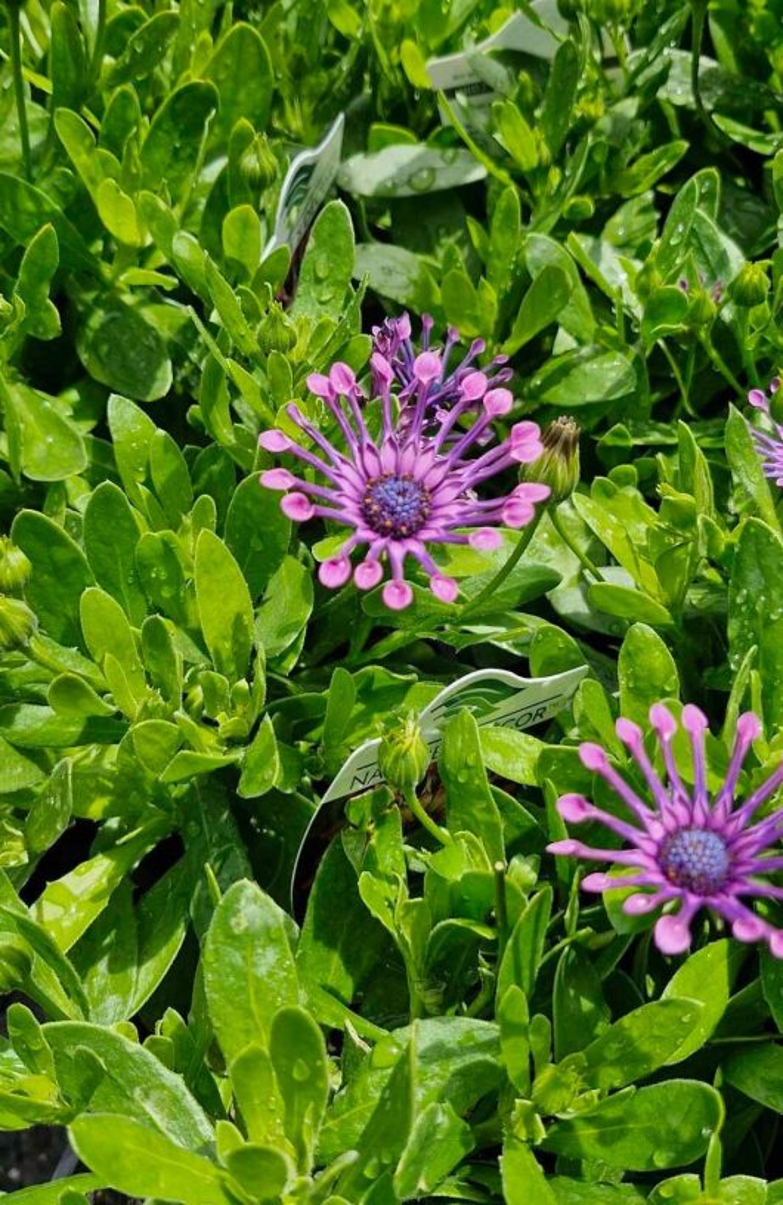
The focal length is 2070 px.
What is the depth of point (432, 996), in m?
0.391
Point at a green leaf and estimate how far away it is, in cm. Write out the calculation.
Pixel: (247, 967)
Edges: (240, 1053), (251, 883)
Span in the image = sqrt((251 - 240)^2 + (1053 - 883)^2) = 170 px
Actual span: about 3.0 cm
Distance = focal length * actual span / span in the image = 2070 * 3.0 / 170 = 36.5 cm
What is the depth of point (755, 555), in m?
0.407
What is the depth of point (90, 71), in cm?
48.5
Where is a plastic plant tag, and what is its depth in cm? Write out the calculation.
Pixel: (463, 693)
Edges: (294, 864), (584, 666)
Span in the image = sqrt((584 - 294)^2 + (864 - 666)^2) = 351 px
Actual span: about 6.9 cm
Distance = focal length * actual span / span in the image = 2070 * 6.9 / 351 = 40.7 cm
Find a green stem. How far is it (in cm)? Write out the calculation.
Pixel: (503, 569)
Edges: (461, 622), (544, 508)
Span in the image = sqrt((544 - 461)^2 + (622 - 508)^2) = 141 px
Actual span: about 2.8 cm
Distance = focal length * actual span / span in the image = 2070 * 2.8 / 141 = 41.1 cm
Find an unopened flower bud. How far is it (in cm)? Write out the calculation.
Pixel: (557, 459)
Edges: (550, 499), (566, 415)
Span in the image = sqrt((566 - 550)^2 + (499 - 415)^2) = 86 px
Actual span: about 1.6 cm
Distance = focal length * actual span / span in the image = 2070 * 1.6 / 86 = 38.5 cm
